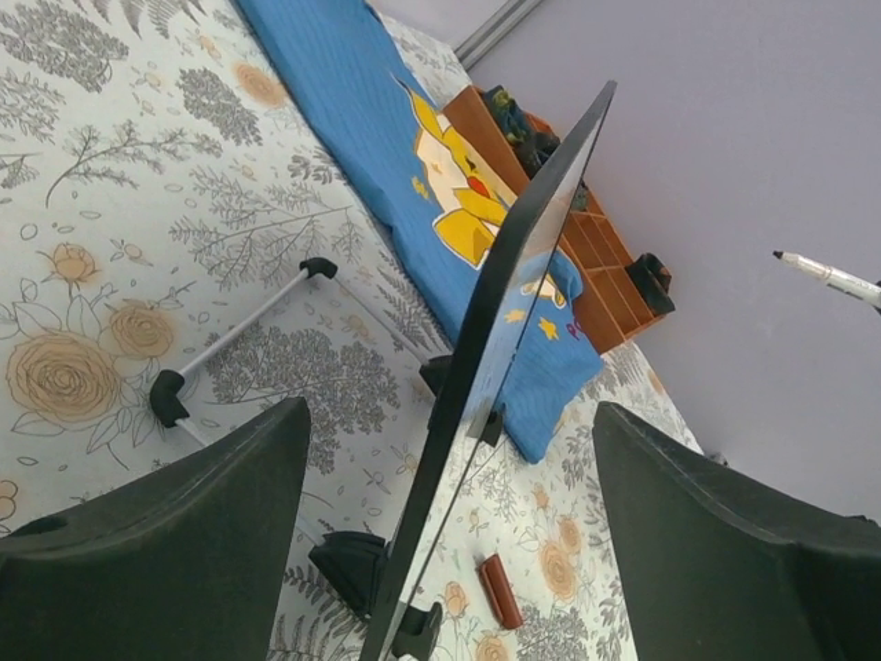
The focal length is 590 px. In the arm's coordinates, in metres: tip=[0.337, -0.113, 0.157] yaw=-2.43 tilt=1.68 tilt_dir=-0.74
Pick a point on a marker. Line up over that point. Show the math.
Marker: at (843, 281)
Spot straight below the gripper: (454, 410)
Error right in the picture ≈ 0.197 m
Error up in the picture ≈ 0.158 m
Picture right, in the arm's axes = (cos(yaw), sin(yaw)) = (cos(-2.43), sin(-2.43)) = (-0.757, -0.653)
Picture up, in the arm's axes = (-sin(yaw), cos(yaw)) = (0.653, -0.757)
Move = error right × picture right + error up × picture up = 0.197 × (-0.757, -0.653) + 0.158 × (0.653, -0.757) = (-0.046, -0.248) m
New position = tip + move = (0.337, -0.113) + (-0.046, -0.248) = (0.291, -0.361) m
Distance to move = √((-0.046)² + (-0.248)²) = 0.252 m
Lined up already (within 0.02 m)? 0.252 ≥ 0.02, so no
